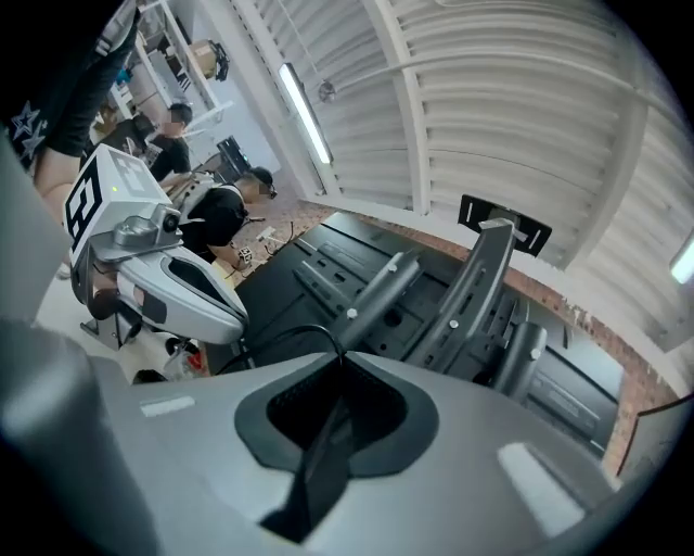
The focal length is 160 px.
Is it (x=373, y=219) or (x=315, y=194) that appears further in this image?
(x=315, y=194)

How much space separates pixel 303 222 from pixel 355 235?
184.6 centimetres

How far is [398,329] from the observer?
0.227 m

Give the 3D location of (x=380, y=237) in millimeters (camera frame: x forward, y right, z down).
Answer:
(511, 112, -122)

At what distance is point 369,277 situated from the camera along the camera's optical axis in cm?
29.7

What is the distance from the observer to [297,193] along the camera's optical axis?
2.721 metres

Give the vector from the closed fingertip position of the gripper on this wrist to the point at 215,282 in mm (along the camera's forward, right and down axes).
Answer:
(15, -107, -46)

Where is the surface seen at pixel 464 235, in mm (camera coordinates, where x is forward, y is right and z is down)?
(1217, 1037, -349)

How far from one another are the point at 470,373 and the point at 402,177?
1.824 m

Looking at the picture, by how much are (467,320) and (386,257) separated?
0.899 feet

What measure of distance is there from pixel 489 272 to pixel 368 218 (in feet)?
5.413

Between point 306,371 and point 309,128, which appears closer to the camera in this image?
point 306,371

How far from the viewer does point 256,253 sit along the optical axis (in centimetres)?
205.4

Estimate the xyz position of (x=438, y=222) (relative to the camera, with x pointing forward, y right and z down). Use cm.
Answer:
(141.6, 90.3, -51.4)

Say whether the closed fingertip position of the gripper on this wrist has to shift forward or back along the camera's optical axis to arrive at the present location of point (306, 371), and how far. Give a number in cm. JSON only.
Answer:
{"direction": "back", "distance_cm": 2.8}

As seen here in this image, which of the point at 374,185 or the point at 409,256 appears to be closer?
the point at 409,256

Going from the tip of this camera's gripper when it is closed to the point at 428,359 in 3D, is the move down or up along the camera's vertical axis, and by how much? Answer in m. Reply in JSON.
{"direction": "down", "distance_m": 0.056}

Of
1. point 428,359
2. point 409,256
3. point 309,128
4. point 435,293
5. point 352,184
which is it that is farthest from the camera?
point 352,184

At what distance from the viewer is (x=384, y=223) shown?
63.84 inches

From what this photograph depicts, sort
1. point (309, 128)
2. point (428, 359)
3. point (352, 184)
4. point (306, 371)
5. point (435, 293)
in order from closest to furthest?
point (306, 371) < point (428, 359) < point (435, 293) < point (309, 128) < point (352, 184)

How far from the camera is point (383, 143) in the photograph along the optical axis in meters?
1.352

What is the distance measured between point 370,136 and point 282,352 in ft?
6.399

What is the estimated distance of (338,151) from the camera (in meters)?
1.827

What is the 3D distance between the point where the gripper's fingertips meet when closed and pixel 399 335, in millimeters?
147

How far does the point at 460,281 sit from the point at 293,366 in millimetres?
267

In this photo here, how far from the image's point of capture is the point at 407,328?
22.4cm

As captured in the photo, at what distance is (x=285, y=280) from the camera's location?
0.478 meters
